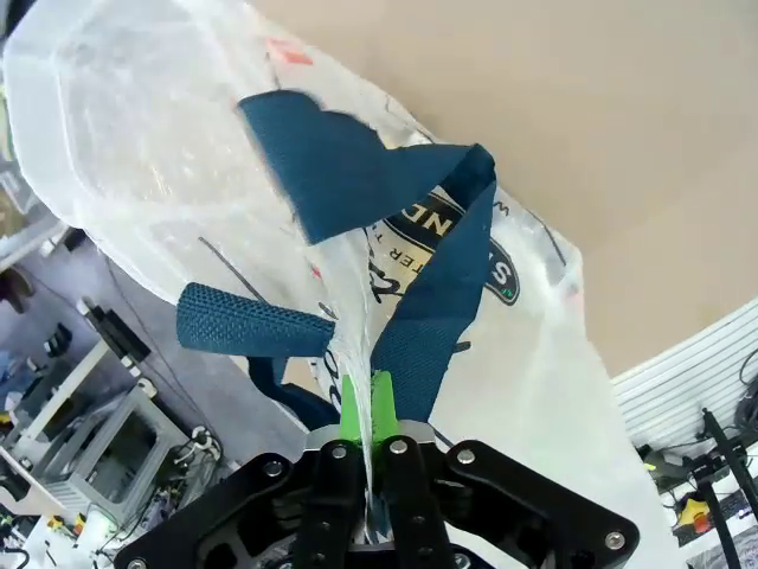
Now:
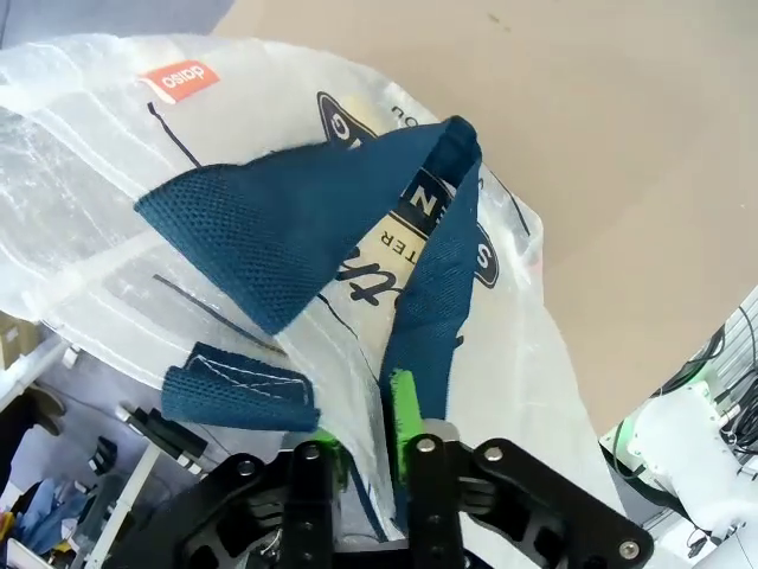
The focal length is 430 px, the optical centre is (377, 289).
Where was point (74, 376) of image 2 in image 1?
[47, 264]
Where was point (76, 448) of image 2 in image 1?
[35, 329]
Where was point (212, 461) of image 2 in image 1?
[152, 370]
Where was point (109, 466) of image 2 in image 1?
[61, 351]
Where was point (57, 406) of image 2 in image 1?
[27, 287]
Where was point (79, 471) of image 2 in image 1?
[34, 350]
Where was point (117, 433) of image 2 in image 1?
[75, 323]
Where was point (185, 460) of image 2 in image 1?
[128, 362]
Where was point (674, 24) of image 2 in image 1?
[540, 157]
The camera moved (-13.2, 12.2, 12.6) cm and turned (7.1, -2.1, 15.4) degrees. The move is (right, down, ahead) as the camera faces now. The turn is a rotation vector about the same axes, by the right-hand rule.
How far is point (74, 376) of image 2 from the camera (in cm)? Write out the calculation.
In image 1: (47, 264)
Lens distortion: too large to triangulate
Depth by eye ~ 163.0 cm
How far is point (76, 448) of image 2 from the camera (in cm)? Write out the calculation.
In image 1: (35, 329)
Lens distortion: too large to triangulate
Depth by eye ~ 185.4 cm
